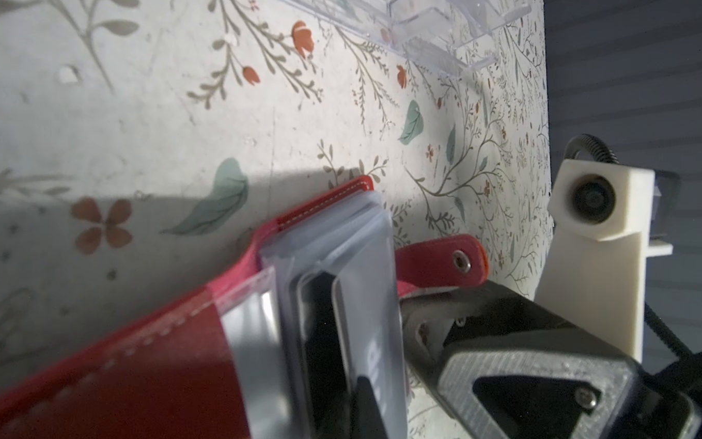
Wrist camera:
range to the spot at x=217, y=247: 9.9 centimetres
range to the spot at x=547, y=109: 62.9 centimetres
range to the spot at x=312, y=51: 12.9 centimetres
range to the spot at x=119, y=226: 7.9 centimetres
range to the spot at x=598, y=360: 12.8 centimetres
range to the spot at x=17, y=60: 6.4 centimetres
